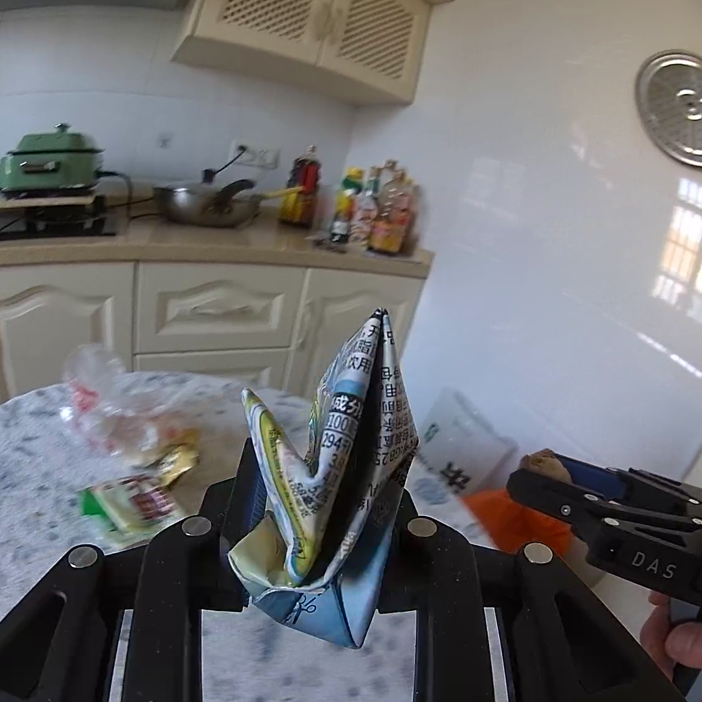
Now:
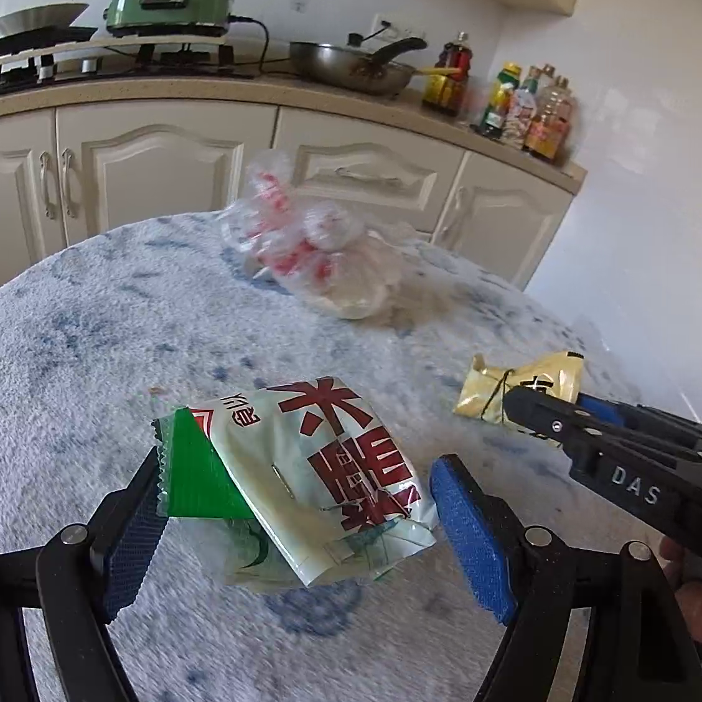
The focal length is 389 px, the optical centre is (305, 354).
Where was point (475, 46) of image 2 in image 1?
[324, 154]
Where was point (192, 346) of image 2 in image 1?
[58, 486]
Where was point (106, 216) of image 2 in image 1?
[10, 366]
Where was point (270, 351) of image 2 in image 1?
[102, 486]
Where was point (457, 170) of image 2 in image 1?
[302, 288]
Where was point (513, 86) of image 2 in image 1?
[355, 190]
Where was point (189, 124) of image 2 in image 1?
[66, 284]
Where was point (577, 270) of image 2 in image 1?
[437, 347]
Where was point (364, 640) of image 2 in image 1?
hidden
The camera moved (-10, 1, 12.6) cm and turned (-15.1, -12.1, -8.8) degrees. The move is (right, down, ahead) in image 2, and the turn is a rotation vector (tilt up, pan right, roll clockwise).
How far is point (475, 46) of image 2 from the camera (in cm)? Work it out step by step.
Match in image 1: (324, 154)
Lens distortion: too large to triangulate
Depth ≈ 92.9 cm
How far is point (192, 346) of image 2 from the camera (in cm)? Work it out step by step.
Match in image 1: (58, 486)
Lens distortion: too large to triangulate
Depth ≈ 20.4 cm
